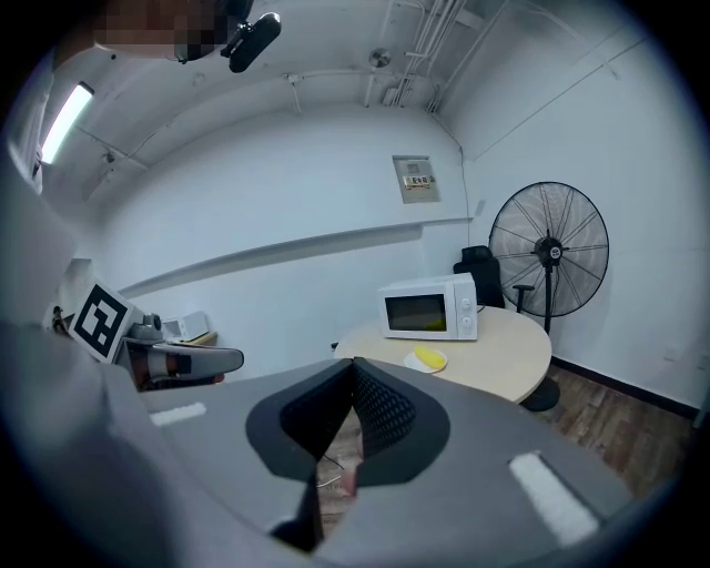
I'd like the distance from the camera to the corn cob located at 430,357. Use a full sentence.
The camera is separated from the corn cob located at 430,357 by 52.8cm.
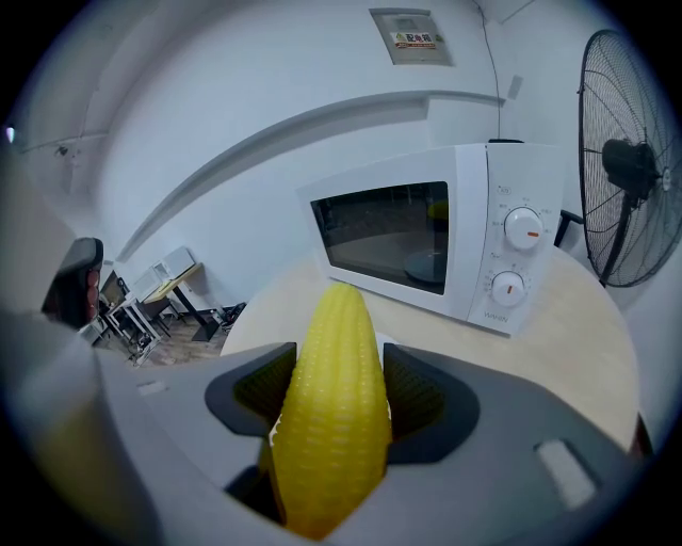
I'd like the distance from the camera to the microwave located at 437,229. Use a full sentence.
The camera is separated from the microwave located at 437,229 by 18.8cm.
